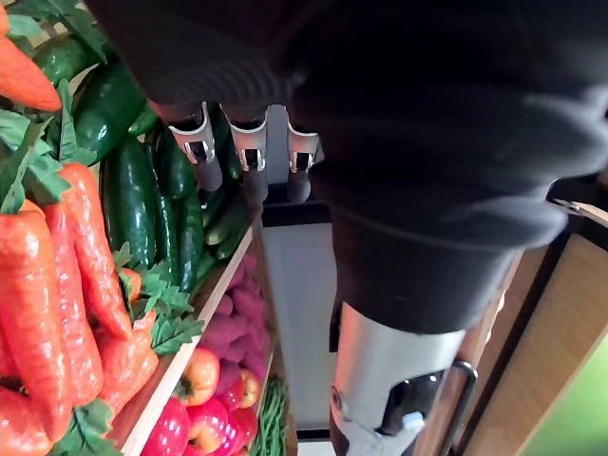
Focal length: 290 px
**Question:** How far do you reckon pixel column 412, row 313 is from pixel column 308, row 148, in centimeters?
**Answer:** 9.4 centimeters

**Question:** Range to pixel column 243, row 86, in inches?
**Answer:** 2.7 inches

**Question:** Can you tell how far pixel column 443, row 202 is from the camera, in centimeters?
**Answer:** 5.3 centimeters

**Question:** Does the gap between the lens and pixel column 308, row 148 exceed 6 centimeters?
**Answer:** yep

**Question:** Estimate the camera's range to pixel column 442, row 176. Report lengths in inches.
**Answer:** 2.0 inches

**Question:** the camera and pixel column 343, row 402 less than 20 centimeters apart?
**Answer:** yep

